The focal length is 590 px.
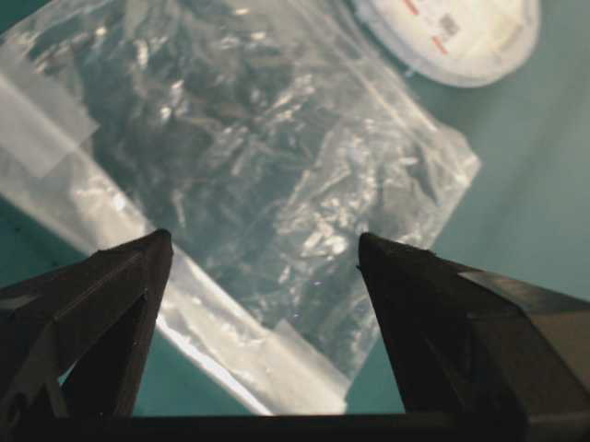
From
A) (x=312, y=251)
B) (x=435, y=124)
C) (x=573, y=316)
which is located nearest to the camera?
(x=573, y=316)

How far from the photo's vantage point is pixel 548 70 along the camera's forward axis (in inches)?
16.88

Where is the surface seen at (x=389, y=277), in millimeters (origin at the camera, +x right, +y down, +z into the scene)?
(22, 13, 125)

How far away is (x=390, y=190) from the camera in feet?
1.073

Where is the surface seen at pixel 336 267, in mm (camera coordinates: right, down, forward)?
(27, 26, 300)

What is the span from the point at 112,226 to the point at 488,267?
8.89 inches

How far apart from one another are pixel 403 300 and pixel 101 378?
0.204 feet

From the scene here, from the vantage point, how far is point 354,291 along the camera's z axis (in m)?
0.303

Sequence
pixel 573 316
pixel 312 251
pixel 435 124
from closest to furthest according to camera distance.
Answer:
pixel 573 316
pixel 312 251
pixel 435 124

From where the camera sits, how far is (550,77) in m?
0.428

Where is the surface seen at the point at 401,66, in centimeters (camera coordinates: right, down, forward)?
(7.1, -9.1, 35.5)

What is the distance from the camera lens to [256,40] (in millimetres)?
302

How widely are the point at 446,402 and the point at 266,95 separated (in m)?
0.216

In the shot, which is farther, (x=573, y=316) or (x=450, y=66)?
(x=450, y=66)

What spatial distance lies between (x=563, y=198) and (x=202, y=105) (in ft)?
0.879

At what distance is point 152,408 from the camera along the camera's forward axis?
0.244m

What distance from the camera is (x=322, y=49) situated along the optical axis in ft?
1.058

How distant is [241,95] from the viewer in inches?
11.53

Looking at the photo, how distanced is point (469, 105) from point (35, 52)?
26.1 cm

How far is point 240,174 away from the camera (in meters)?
0.284

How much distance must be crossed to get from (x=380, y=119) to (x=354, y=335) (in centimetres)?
12.3

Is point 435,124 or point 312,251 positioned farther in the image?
point 435,124
